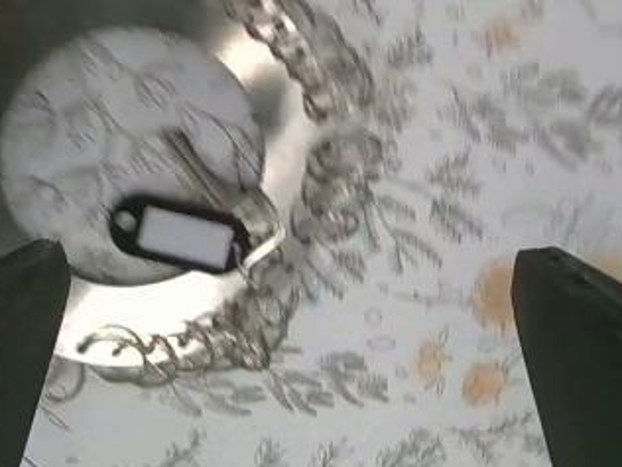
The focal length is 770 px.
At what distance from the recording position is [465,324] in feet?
0.99

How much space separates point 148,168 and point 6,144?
4.6cm

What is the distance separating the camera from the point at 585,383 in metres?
0.12

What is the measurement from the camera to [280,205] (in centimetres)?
27.1

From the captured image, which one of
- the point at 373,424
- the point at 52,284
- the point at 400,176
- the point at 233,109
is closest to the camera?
the point at 52,284

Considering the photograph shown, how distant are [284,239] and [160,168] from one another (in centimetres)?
5.1

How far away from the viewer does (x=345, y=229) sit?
28.1 centimetres

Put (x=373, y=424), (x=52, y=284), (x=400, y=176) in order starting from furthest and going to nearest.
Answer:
(x=373, y=424), (x=400, y=176), (x=52, y=284)

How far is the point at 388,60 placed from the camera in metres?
0.27

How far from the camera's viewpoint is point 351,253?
0.930 feet

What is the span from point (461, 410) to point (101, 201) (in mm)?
163

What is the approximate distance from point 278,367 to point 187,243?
0.196 feet

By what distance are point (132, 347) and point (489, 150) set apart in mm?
148

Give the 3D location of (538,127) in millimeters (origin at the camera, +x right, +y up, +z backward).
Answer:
(87, 41, -291)

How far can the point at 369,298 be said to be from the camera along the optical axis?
0.29 metres

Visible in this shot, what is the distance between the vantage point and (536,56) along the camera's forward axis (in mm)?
284

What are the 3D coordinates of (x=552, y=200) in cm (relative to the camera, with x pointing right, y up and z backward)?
(9.4, 1.3, -30.0)

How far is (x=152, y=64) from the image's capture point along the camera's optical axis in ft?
0.82

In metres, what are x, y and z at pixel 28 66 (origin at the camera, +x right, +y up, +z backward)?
(-0.090, 0.053, -0.239)

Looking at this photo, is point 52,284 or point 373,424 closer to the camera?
point 52,284

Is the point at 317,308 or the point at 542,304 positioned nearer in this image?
the point at 542,304

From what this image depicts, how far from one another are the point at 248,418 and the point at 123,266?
7.5 centimetres

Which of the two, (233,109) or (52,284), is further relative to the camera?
(233,109)
